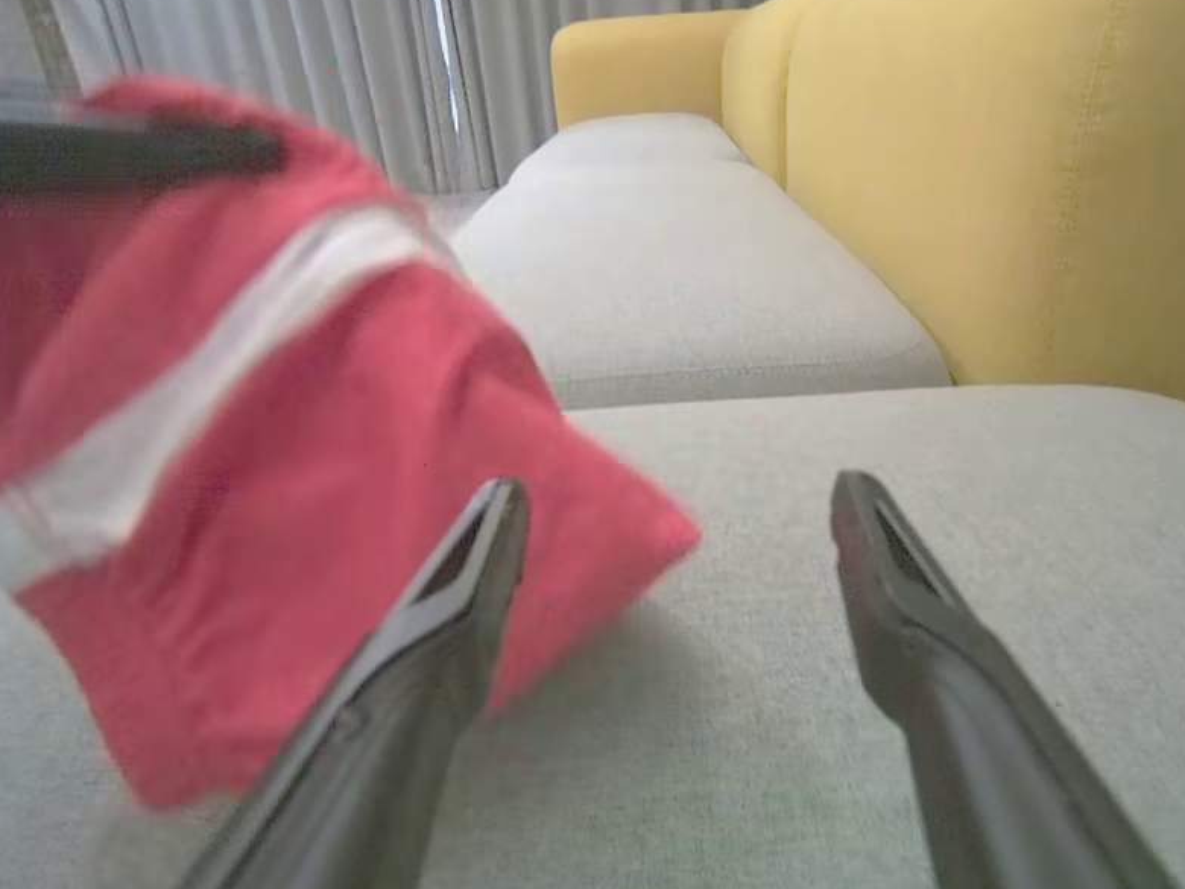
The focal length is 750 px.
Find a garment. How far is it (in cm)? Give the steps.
Location: (259, 391)
Endpoints: (45, 628), (455, 270)
Span in pixels = √((455 - 45)² + (628 - 270)²) = 544 px
Real span ≈ 13.0 cm
Distance = focal length × real span / span in pixels = 750 × 13.0 / 544 = 17.9 cm
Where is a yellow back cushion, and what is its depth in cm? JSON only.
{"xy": [1129, 91], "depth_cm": 49.1}
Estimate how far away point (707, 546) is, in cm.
31.0
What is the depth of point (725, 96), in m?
2.402
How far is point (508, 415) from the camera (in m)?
0.195
